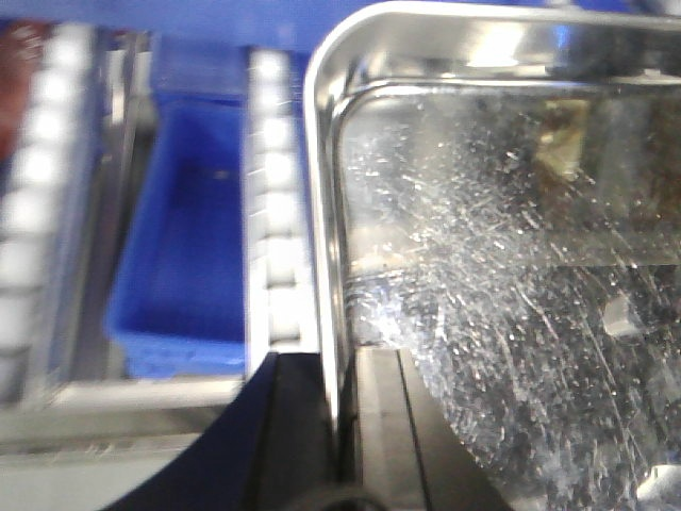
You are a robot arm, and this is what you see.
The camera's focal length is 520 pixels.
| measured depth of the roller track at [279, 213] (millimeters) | 337 |
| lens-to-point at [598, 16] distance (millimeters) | 189 |
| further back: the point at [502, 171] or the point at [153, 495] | point at [502, 171] |
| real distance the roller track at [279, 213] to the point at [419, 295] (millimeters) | 187 |
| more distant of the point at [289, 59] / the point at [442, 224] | point at [289, 59] |
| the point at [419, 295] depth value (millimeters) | 162 |
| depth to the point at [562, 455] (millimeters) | 169 |
